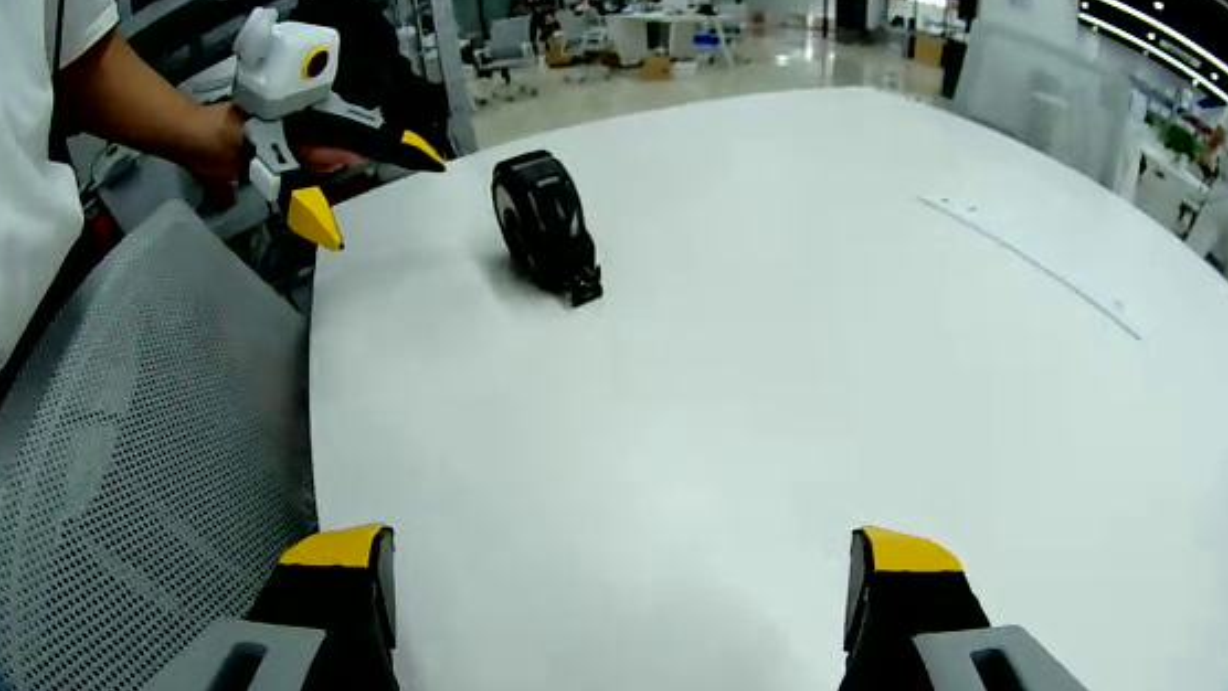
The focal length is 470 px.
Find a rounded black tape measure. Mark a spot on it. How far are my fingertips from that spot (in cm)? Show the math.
Where the fingertips would meet: pixel (636, 513), depth ≈ 12.5 cm
Rounded black tape measure: pixel (535, 193), depth ≈ 30.2 cm
Forward = object depth - fingertip depth = 30.2 - 12.5 = 17.7 cm
Right of the fingertips ≈ -6.2 cm
Down from the fingertips ≈ -13.3 cm
Distance = √(forward² + right² + down²) = √(17.7² + (-6.2)² + (-13.3)²) = 23.0 cm
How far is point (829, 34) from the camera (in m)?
4.80
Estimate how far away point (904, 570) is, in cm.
7.6
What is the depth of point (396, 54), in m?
0.93
